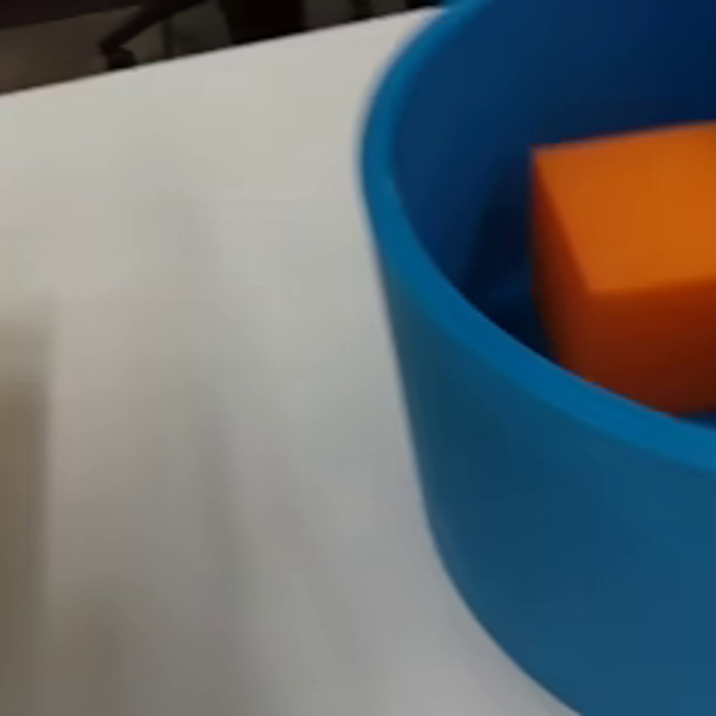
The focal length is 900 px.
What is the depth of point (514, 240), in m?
0.254
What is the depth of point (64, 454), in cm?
26.6
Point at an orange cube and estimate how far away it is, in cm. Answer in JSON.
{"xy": [672, 255], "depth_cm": 21.0}
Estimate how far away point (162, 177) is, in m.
0.350
